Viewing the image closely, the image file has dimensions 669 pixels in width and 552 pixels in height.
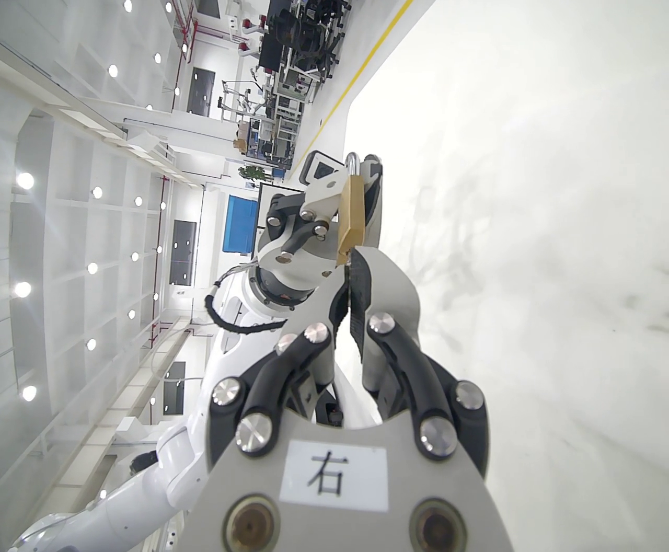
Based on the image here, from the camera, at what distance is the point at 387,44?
6.779 ft

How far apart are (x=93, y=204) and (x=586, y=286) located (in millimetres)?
5529

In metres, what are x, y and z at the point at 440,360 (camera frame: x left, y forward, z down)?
(-0.099, 0.258, 0.098)

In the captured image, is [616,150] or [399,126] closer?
[616,150]

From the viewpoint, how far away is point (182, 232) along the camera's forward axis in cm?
564.6

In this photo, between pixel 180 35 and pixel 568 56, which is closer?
pixel 568 56

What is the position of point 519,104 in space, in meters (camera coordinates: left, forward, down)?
(-0.135, 0.190, -0.126)

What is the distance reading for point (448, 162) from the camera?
0.261m

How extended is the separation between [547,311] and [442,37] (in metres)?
0.315

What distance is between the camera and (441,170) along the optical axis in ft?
0.888

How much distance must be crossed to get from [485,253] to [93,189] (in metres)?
5.489

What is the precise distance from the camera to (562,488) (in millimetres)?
146

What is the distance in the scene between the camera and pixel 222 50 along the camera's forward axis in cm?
520.4

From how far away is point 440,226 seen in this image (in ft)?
0.877

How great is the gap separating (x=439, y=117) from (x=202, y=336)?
662.6 cm

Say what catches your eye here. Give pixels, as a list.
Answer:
- padlock (351, 214)

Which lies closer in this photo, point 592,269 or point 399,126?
point 592,269

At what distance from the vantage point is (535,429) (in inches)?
6.56
